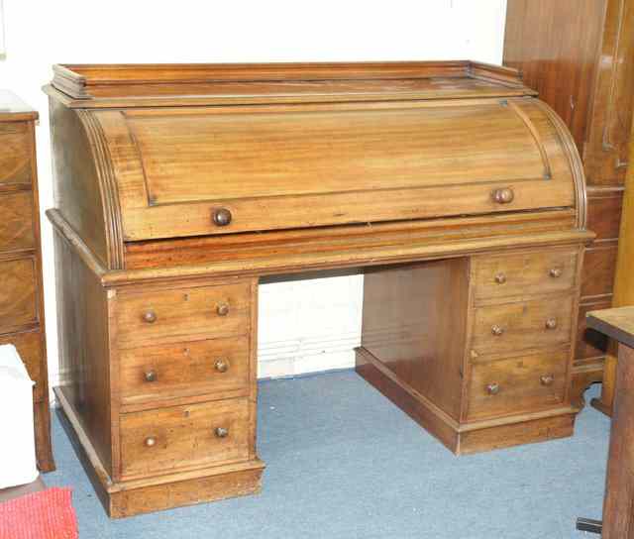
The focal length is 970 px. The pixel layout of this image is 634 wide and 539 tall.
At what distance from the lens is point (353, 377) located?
408cm

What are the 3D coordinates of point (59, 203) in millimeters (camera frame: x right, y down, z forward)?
(-881, -226, 3314)

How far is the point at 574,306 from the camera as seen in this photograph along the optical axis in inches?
136

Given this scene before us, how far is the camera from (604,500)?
8.23ft

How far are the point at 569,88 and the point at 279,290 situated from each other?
1369 millimetres

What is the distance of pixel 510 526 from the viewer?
3.00 m

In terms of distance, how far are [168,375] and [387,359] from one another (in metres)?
1.20

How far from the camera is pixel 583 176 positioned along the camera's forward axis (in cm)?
333

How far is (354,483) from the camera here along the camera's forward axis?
3.22 metres

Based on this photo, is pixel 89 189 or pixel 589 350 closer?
pixel 89 189

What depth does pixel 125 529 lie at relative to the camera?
9.57 feet

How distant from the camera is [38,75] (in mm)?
3328

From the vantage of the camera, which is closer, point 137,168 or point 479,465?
point 137,168

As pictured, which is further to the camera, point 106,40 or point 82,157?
point 106,40

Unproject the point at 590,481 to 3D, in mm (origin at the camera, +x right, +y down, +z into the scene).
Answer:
(931, 719, 3289)

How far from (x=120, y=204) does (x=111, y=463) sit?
81cm

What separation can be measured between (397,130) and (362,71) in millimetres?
571

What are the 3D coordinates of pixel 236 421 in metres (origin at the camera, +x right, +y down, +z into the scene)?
(-0.25, 0.48, 3.05)

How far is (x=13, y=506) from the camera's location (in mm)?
2252

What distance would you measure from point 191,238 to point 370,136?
70 centimetres

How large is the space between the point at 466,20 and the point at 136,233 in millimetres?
1875
